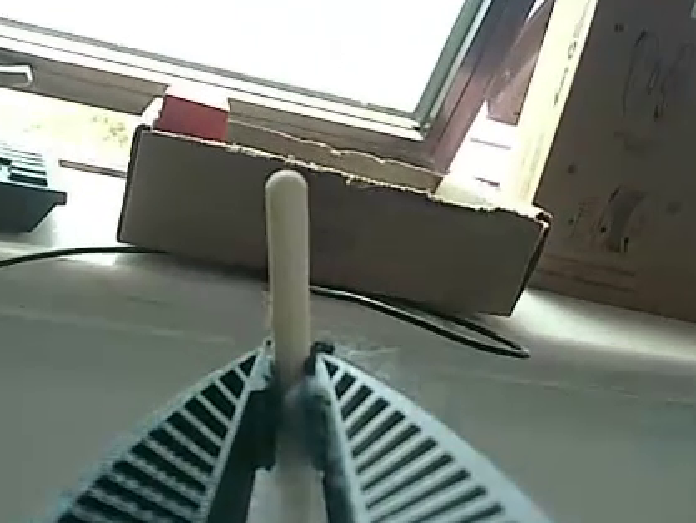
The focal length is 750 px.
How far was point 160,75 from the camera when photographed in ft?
2.205

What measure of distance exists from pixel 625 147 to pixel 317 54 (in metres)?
0.362

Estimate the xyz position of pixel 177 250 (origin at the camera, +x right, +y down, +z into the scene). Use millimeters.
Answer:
(-72, -5, 315)

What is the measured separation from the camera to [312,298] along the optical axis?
32.5 cm

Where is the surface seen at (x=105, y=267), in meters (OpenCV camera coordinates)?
(-0.097, 0.002, 0.298)

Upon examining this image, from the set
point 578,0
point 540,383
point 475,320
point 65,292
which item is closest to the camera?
point 65,292

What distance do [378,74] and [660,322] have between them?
39.3 cm

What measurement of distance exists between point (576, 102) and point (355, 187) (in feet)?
0.563

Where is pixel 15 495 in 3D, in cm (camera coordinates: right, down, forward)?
(-15.2, 10.7, 34.2)

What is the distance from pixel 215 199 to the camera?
0.309 metres

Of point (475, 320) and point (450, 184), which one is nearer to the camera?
point (475, 320)

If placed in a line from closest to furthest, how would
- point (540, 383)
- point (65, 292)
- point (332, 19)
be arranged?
1. point (65, 292)
2. point (540, 383)
3. point (332, 19)

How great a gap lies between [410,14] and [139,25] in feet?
0.819

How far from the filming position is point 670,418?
16.80 inches

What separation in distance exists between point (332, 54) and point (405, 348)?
1.441ft

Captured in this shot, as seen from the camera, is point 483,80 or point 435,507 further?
point 483,80

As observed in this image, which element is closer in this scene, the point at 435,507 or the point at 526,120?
the point at 435,507

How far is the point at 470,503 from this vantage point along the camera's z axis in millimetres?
93

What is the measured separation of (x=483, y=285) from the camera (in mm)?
346

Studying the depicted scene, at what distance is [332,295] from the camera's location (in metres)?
0.327

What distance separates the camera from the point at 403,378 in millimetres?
365

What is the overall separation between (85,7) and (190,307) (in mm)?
443

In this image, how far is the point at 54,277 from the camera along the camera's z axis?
291 millimetres
